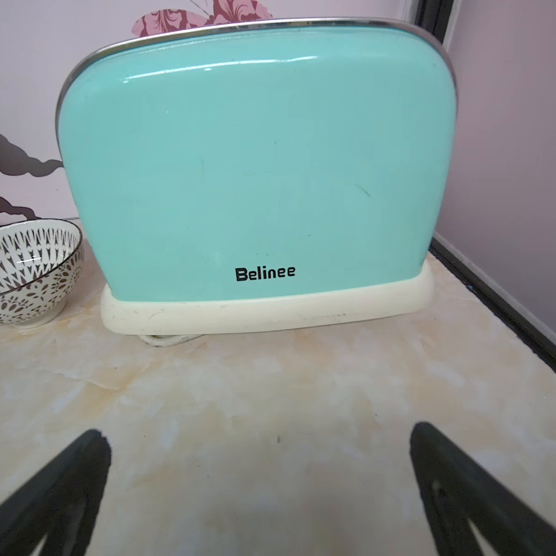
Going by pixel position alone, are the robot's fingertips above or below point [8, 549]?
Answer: above
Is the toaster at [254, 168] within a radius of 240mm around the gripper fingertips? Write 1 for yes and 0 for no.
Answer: 1
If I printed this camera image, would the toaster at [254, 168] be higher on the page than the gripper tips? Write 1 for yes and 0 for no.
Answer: 1
